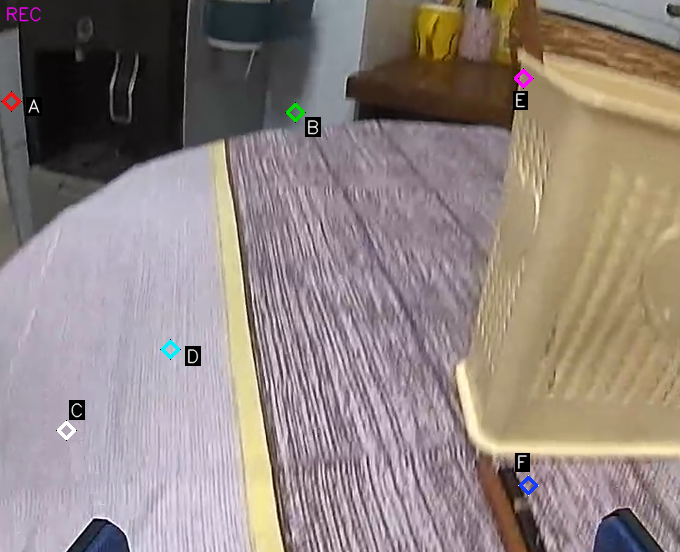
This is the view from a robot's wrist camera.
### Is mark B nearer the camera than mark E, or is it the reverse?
Mark E.

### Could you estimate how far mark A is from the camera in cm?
~81.2cm.

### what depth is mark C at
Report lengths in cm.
~22.1cm.

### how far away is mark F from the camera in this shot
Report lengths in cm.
~21.9cm.

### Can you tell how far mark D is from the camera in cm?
~27.1cm.

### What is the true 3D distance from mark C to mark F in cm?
~19.7cm.

